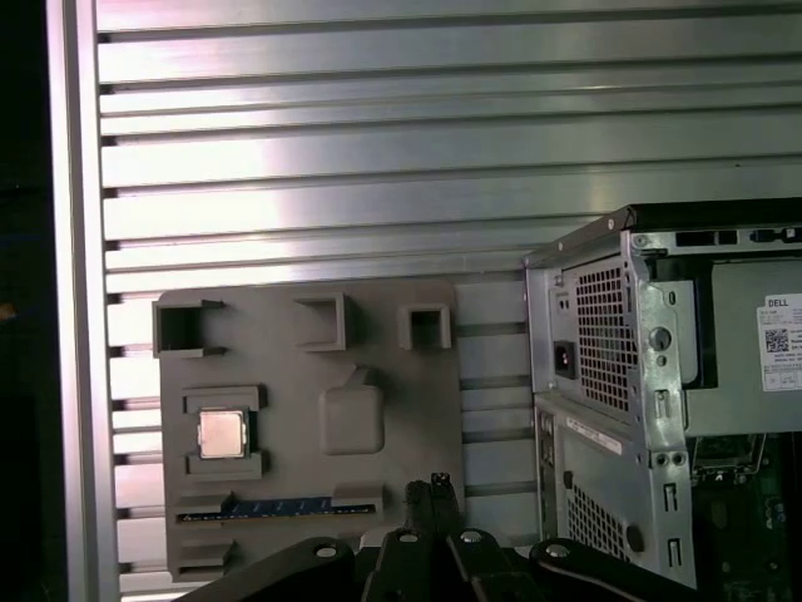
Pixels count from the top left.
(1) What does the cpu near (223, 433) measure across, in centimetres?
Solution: 3.3 cm
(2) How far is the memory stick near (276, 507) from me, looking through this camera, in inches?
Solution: Depth: 13.7 in.
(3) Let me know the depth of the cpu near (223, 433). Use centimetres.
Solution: Roughly 34.8 cm from the viewpoint.
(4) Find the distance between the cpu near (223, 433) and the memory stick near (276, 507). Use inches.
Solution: About 2.5 in, straight-line.
